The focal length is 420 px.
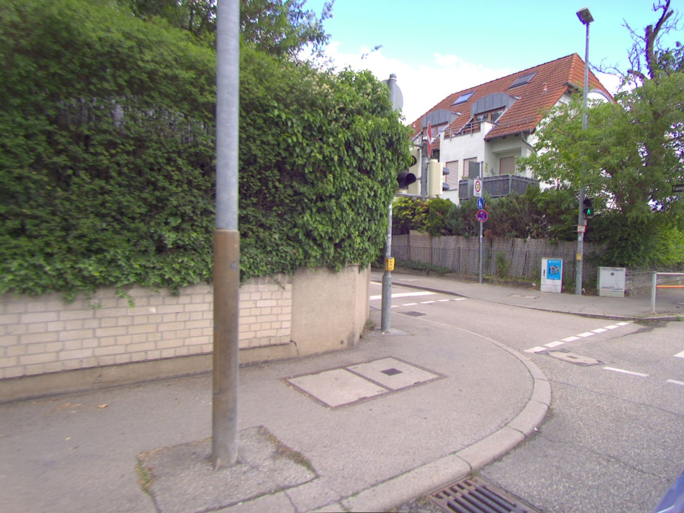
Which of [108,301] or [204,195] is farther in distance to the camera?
[204,195]

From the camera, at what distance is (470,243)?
15.8 metres

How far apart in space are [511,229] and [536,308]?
6.28 metres

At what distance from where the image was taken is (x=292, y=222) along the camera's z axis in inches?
189

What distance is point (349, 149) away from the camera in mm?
4927

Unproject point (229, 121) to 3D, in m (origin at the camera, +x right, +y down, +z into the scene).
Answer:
(-0.69, -0.80, 2.66)

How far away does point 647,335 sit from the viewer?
744cm

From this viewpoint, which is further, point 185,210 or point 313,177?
point 313,177

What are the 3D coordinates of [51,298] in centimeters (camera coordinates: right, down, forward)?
(-239, 33, 363)

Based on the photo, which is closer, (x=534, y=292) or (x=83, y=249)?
(x=83, y=249)

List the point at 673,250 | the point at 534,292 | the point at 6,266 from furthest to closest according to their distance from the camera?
the point at 673,250 → the point at 534,292 → the point at 6,266

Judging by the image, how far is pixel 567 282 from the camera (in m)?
13.6

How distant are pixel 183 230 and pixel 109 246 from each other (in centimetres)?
62

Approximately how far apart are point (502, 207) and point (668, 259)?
6460 mm

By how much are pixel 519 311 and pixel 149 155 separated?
853cm

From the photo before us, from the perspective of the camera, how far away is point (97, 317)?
384 centimetres

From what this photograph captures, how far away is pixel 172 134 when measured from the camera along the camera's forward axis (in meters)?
4.68

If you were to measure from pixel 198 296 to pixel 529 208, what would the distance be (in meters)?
13.0

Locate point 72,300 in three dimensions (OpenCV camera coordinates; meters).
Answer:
(-2.28, 0.35, 3.71)

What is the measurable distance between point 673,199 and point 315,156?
11614 millimetres

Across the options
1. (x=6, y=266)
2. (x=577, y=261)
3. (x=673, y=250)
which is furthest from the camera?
(x=673, y=250)

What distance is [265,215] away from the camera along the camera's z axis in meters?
4.59

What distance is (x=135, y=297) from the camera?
12.5ft
